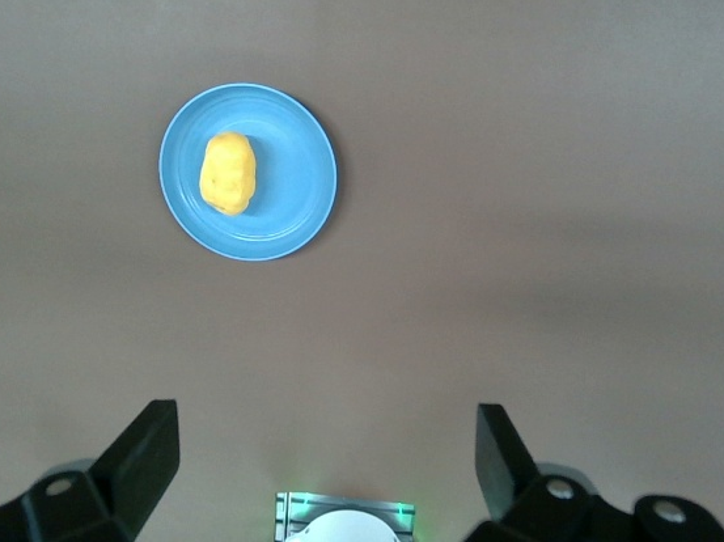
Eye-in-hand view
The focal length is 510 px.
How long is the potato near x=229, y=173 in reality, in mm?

86 mm

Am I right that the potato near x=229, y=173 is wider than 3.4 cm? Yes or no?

yes

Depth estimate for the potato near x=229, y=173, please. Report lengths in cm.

53.1 cm

